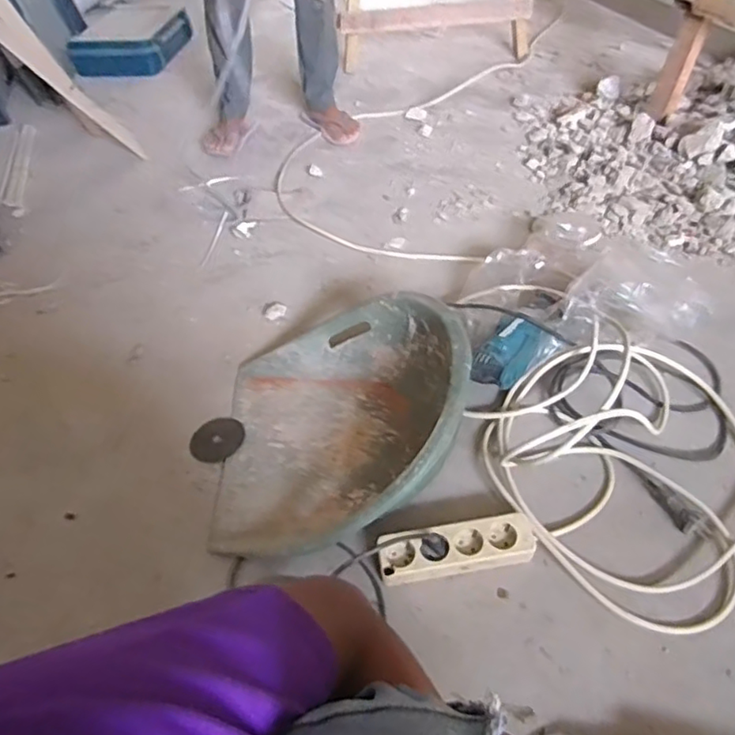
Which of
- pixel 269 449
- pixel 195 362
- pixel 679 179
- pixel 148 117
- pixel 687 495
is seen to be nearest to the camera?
pixel 687 495

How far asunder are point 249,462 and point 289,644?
25.67 inches

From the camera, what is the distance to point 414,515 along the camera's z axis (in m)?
0.860

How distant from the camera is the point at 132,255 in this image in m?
1.406

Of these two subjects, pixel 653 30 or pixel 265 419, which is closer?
pixel 265 419

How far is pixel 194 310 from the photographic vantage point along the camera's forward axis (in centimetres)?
121.0

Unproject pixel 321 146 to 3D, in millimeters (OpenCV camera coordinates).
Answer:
(-126, -599, 1689)

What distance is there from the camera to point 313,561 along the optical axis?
0.772 meters

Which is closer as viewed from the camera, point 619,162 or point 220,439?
point 220,439

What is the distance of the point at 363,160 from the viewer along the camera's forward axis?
163.3cm

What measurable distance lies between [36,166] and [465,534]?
5.136 feet

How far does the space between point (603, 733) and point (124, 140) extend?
1.708m

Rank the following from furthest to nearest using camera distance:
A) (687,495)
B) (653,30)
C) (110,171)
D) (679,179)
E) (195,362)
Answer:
1. (653,30)
2. (110,171)
3. (679,179)
4. (195,362)
5. (687,495)

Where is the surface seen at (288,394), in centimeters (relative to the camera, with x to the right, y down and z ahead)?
(-13.4, 4.8, 102.6)

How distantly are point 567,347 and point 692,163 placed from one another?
0.704 metres

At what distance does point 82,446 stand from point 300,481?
384 mm

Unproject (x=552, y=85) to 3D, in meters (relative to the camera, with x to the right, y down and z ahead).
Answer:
(0.558, -0.849, 1.868)

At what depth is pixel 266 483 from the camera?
2.946ft

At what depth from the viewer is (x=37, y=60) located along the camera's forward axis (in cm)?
142.5

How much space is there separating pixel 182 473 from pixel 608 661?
0.642 metres

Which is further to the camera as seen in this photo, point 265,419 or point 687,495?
point 265,419

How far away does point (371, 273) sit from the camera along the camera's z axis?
1266mm

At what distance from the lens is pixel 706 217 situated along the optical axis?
4.163ft
